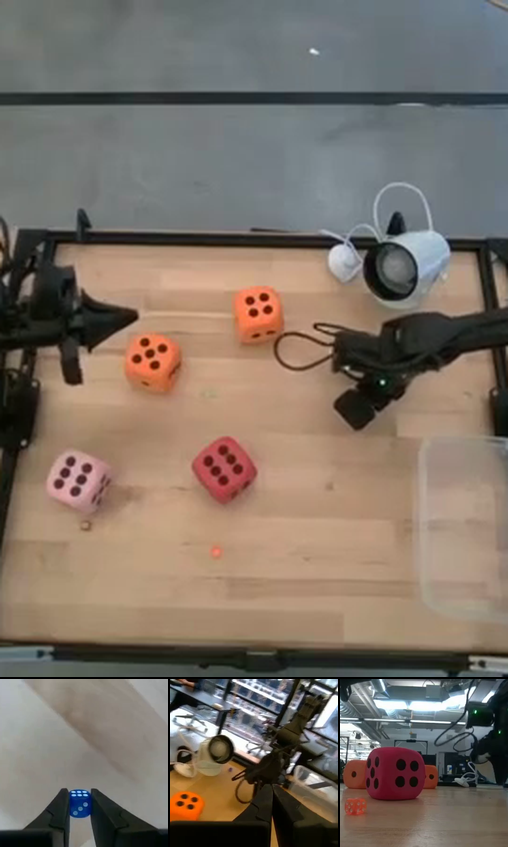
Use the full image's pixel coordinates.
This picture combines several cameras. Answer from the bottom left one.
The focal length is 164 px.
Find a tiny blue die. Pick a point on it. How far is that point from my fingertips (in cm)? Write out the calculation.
Where the fingertips would meet: at (81, 796), depth ≈ 10.9 cm
Tiny blue die: at (79, 803), depth ≈ 10.1 cm
Forward = object depth - fingertip depth = 10.1 - 10.9 = -0.8 cm
Right of the fingertips ≈ -0.2 cm
Down from the fingertips ≈ 0.3 cm
Straight-line distance = √(forward² + right² + down²) = √((-0.8)² + (-0.2)² + 0.3²) = 0.9 cm
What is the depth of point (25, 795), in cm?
13.6
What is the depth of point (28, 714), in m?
0.12
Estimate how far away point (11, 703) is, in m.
0.12
